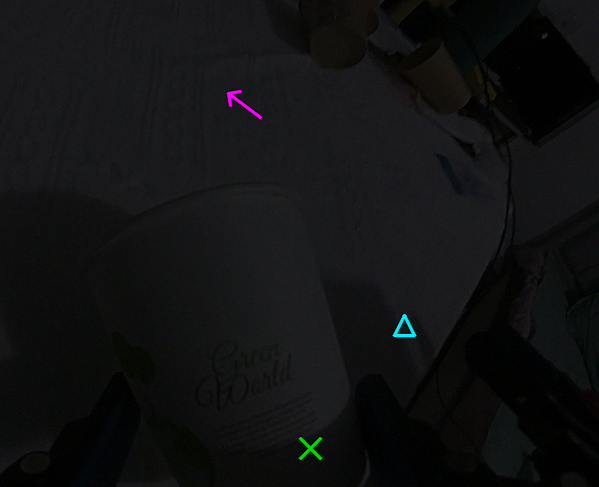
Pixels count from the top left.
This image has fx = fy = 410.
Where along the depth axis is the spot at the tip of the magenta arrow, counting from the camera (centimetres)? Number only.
25.9

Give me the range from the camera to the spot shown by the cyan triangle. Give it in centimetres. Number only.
26.1

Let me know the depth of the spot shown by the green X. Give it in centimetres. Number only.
8.6

